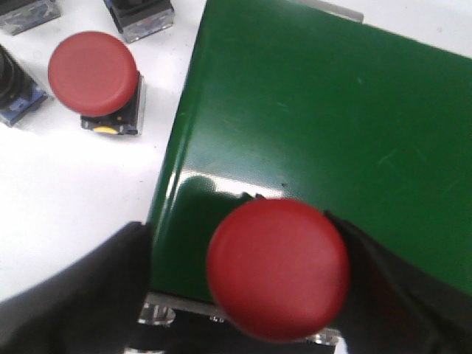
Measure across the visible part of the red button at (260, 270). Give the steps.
Physical span ≈ 3.9 cm
Endpoints: (207, 270), (349, 270)
Span in the image = 349 - 207 = 142 px
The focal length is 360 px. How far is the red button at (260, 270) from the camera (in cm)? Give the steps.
Distance from the camera = focal length * physical span / span in the image = 360 * 3.9 / 142 = 9.9 cm
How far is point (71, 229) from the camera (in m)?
0.225
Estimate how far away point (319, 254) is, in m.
0.100
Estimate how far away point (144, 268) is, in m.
0.110
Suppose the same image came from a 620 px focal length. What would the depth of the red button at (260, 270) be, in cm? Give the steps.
Distance from the camera = focal length * physical span / span in the image = 620 * 3.9 / 142 = 17.0 cm
